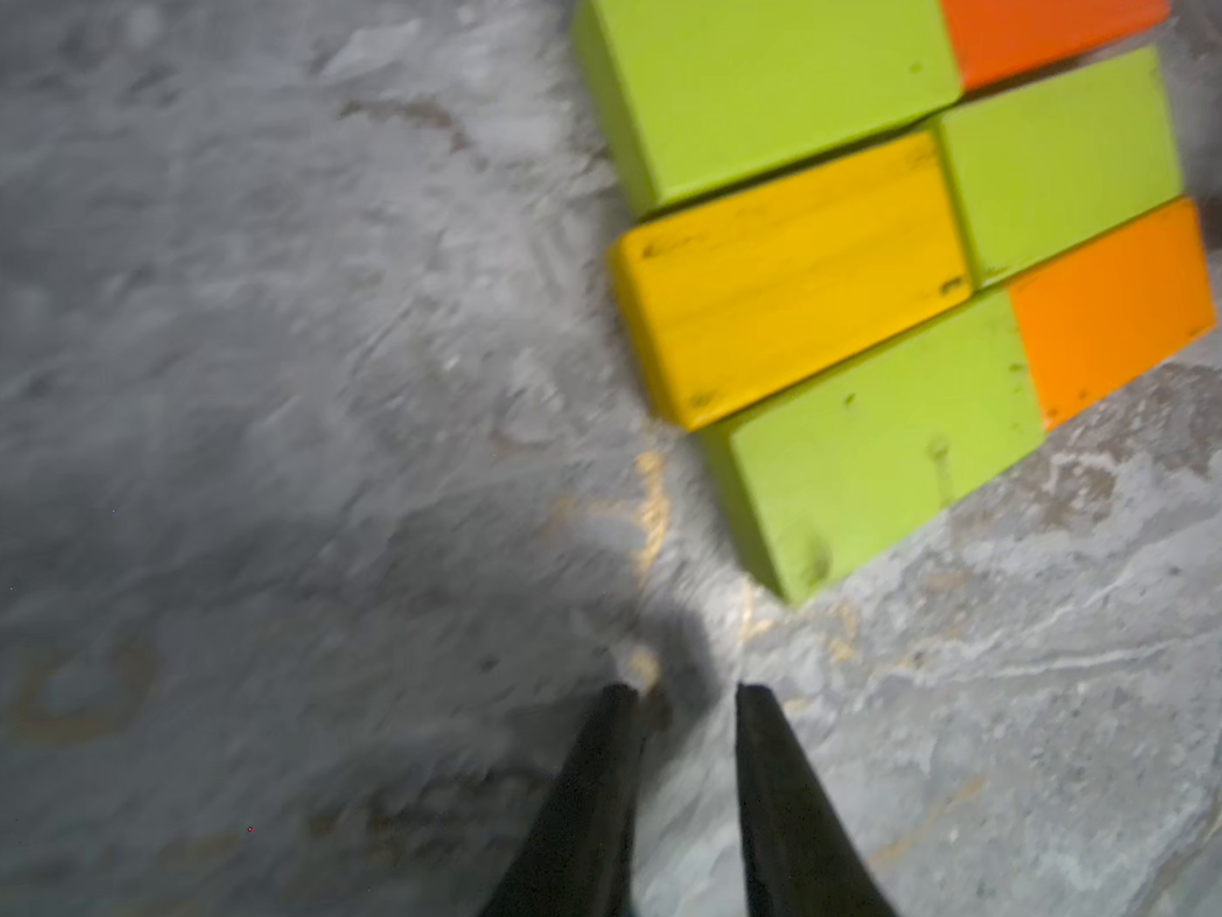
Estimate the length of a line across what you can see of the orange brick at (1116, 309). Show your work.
Physical size ≈ 2.8 cm
Opposite edges: (1084, 245), (1147, 370)
Size in pixels = √((1147 - 1084)² + (370 - 245)²) = 140 px
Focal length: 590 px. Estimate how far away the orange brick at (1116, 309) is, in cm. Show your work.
Depth = focal length × physical size / size in pixels = 590 × 2.8 / 140 = 11.8 cm
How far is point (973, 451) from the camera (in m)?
0.10
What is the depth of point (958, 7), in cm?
10.4
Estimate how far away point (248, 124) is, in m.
0.08
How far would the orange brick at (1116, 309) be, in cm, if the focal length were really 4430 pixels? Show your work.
Depth = focal length × physical size / size in pixels = 4430 × 2.8 / 140 = 88.6 cm
